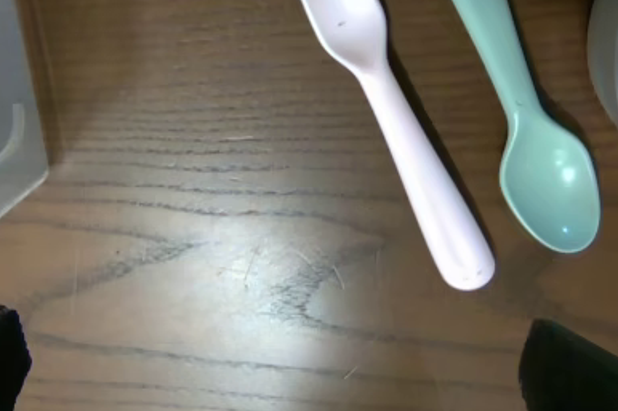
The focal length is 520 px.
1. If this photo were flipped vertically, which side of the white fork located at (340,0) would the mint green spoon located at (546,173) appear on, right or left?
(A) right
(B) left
(A) right
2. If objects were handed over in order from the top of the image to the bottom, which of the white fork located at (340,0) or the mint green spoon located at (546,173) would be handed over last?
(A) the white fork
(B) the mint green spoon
(B) the mint green spoon
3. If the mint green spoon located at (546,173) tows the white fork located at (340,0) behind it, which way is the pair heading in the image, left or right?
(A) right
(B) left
(A) right
